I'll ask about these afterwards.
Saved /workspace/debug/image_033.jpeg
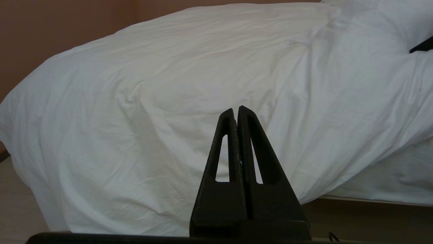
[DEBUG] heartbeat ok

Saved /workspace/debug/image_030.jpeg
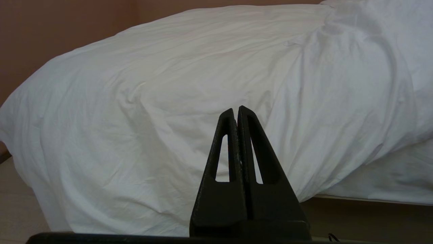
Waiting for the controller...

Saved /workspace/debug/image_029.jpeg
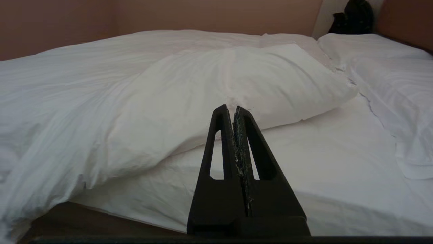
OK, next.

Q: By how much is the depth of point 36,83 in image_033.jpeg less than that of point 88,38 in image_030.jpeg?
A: 130.7 cm
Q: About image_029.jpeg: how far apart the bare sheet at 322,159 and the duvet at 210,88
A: roughly 33.0 cm
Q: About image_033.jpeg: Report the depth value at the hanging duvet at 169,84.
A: roughly 49.5 cm
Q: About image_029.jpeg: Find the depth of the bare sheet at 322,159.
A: roughly 52.6 cm
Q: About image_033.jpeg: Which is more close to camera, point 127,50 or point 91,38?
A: point 127,50
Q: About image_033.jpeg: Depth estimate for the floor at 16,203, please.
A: roughly 94.3 cm
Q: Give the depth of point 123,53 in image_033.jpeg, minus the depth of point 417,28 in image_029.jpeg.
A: -64.0 cm
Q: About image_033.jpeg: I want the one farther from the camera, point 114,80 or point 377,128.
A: point 114,80
